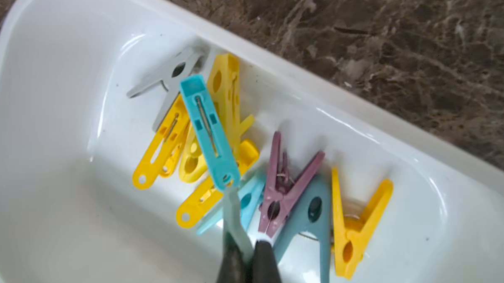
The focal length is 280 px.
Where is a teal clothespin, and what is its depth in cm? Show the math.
Pixel: (312, 213)
Endpoints: (280, 230), (331, 233)
Apparent size = √((331 − 280)² + (233 − 230)²) = 51 px
Physical size ≈ 2.7 cm
Depth = focal length × physical size / apparent size = 280 × 2.7 / 51 = 14.8 cm
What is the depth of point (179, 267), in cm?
18.8
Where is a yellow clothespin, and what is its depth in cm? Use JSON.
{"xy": [353, 231], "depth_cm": 14.8}
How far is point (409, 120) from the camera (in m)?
0.148
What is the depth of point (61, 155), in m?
0.183
